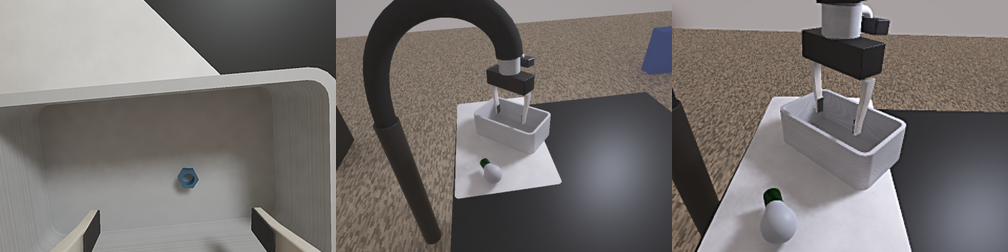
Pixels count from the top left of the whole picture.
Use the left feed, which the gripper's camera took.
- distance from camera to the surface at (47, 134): 21.5 centimetres
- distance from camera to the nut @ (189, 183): 21.8 centimetres
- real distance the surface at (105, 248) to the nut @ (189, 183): 8.8 centimetres
